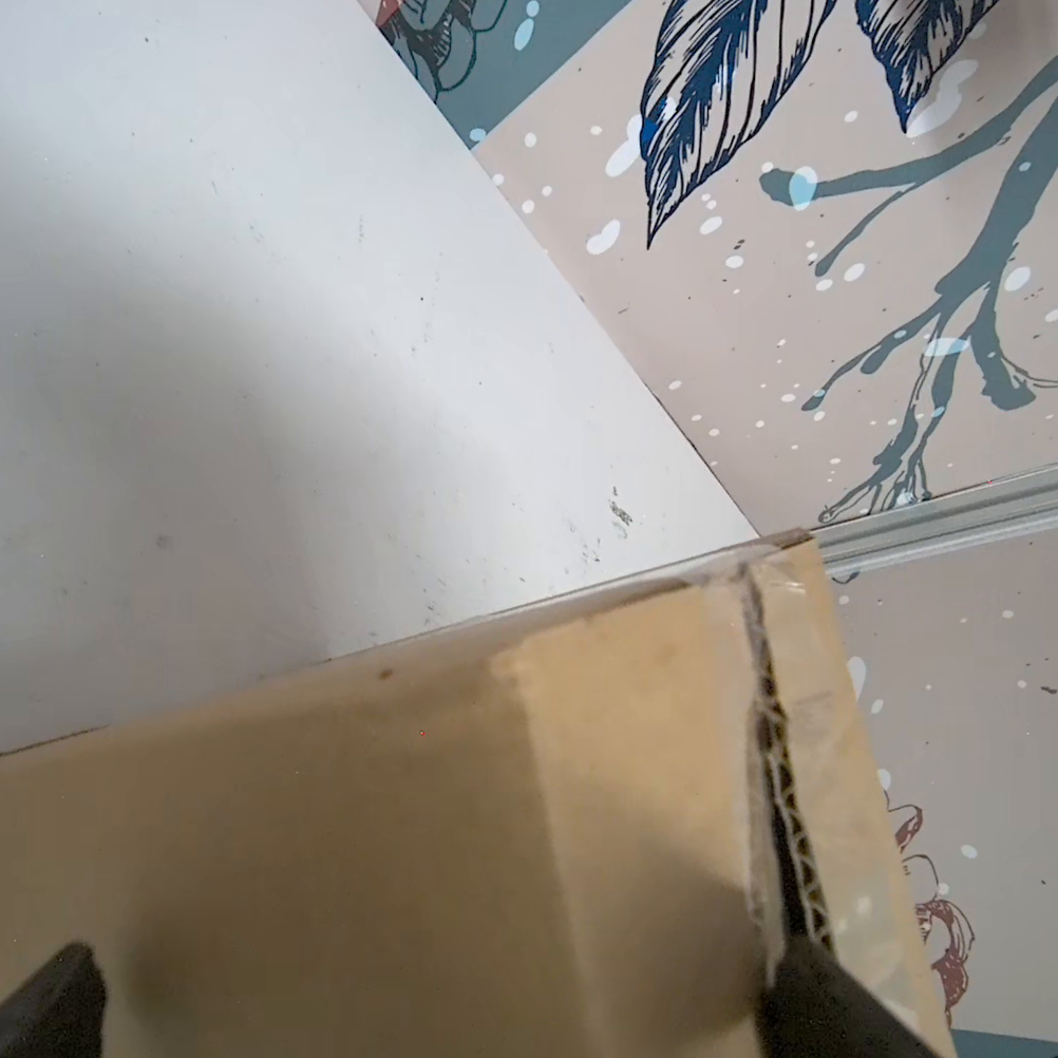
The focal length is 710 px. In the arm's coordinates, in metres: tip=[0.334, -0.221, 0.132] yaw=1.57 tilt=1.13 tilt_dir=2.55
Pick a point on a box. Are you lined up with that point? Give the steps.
Box: at (535, 851)
Going straight down, the gripper lands at: (424, 976)
Error right in the image ~ -0.026 m, after correcting for the viewing angle (in raw pixels, the point is right of the landing spot)
Error up in the image ~ 0.013 m
Image right, in the arm's axes = (cos(yaw), sin(yaw)) = (cos(1.57), sin(1.57)) = (0.001, 1.000)
Image up, in the arm's axes = (-sin(yaw), cos(yaw)) = (-1.000, 0.001)
Move = error right * image right + error up * image up = -0.026 * (0.001, 1.000) + 0.013 * (-1.000, 0.001) = (-0.013, -0.026) m
Target = tip + move = (0.334, -0.221) + (-0.013, -0.026) = (0.321, -0.247) m
Length of the move = sqrt((-0.013)**2 + (-0.026)**2) = 0.029 m
Lined up (within 0.02 m)? 0.029 >= 0.02, so no
